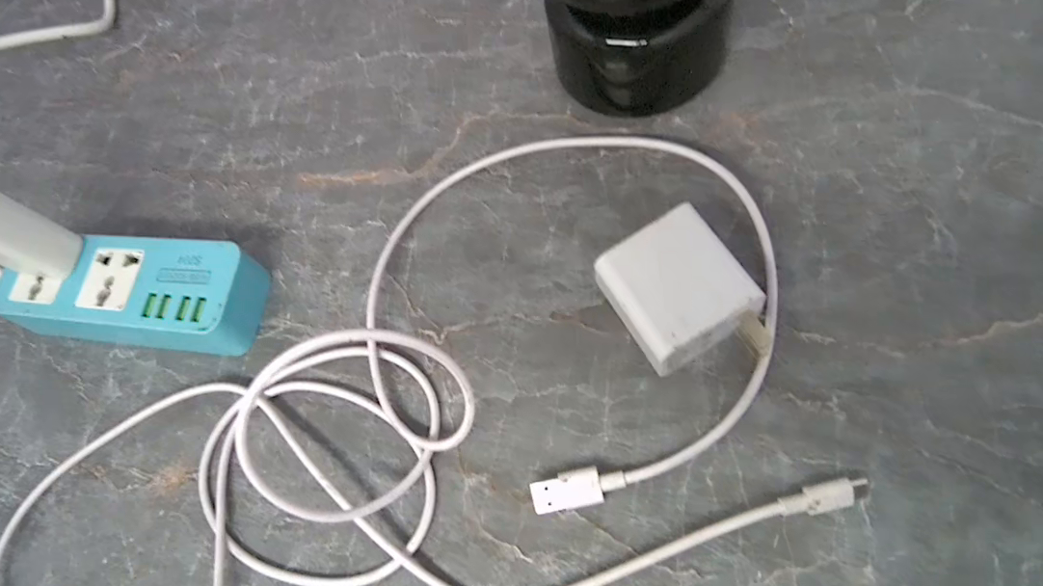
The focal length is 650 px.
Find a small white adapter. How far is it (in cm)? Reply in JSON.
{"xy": [680, 290], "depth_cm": 26.3}
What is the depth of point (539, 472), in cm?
27.7
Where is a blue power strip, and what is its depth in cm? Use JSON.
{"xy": [166, 294], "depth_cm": 33.3}
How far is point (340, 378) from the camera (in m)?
0.320
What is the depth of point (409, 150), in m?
0.363
